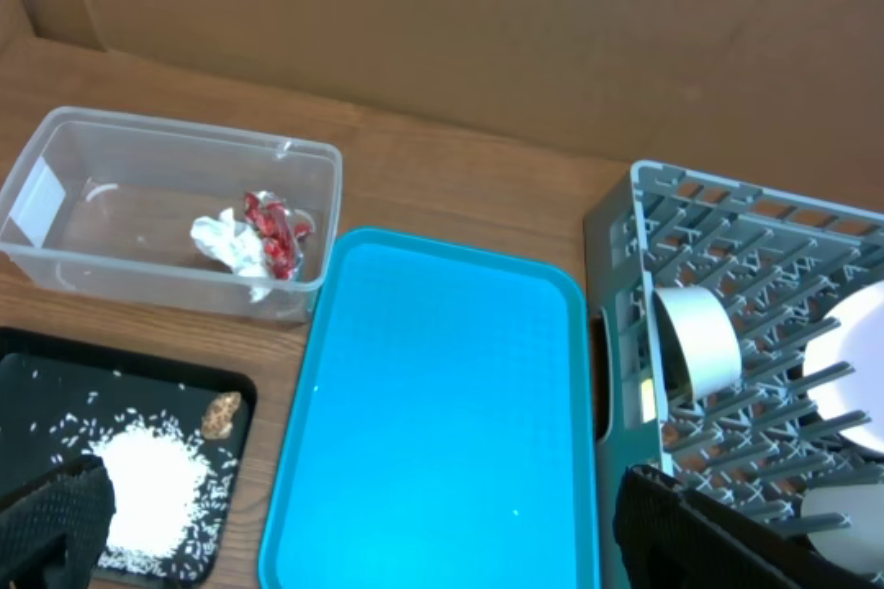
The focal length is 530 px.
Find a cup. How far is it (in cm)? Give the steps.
Location: (696, 329)
Opposite edges: (690, 287), (707, 395)
Apparent size = sqrt((707 - 690)**2 + (395 - 287)**2) = 109 px
Real size ~ 10.3 cm
Depth = focal length * real size / apparent size = 530 * 10.3 / 109 = 50.1 cm
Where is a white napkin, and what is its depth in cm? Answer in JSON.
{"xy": [226, 239], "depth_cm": 55.1}
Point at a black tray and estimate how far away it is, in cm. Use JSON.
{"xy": [38, 370], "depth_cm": 51.4}
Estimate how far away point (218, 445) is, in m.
0.502
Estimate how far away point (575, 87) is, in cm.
68.0
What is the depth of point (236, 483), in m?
0.489
